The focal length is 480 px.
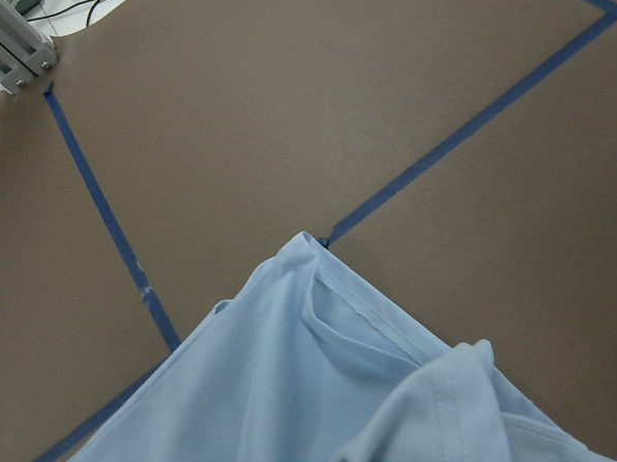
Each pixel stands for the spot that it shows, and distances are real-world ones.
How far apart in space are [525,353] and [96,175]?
0.373 m

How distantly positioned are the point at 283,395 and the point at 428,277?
0.380 ft

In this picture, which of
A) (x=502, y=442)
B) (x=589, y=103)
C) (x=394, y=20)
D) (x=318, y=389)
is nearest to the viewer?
(x=502, y=442)

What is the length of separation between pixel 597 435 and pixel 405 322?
0.366ft

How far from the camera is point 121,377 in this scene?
0.339 metres

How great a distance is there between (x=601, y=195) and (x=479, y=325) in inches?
4.37

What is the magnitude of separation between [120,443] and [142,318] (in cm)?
8.5

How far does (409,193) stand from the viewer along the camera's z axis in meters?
0.331

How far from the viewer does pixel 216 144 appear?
0.408 meters

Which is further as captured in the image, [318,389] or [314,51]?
[314,51]

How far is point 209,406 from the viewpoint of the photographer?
30.8cm

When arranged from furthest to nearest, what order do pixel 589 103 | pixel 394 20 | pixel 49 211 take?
pixel 49 211
pixel 394 20
pixel 589 103

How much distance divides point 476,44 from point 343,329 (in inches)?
9.49

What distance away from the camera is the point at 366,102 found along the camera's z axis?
0.378 metres

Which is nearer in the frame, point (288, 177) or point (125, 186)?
point (288, 177)

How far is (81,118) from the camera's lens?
478mm

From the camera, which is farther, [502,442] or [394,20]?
[394,20]

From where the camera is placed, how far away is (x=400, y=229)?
321 millimetres

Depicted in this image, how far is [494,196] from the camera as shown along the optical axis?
0.312 m

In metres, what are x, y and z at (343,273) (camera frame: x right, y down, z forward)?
(0.023, 0.028, 0.319)

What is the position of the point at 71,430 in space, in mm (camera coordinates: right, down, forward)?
(-163, 137, 333)

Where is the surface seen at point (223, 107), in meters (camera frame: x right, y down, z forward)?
(-0.074, -0.108, 0.425)

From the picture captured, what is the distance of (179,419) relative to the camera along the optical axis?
12.19 inches
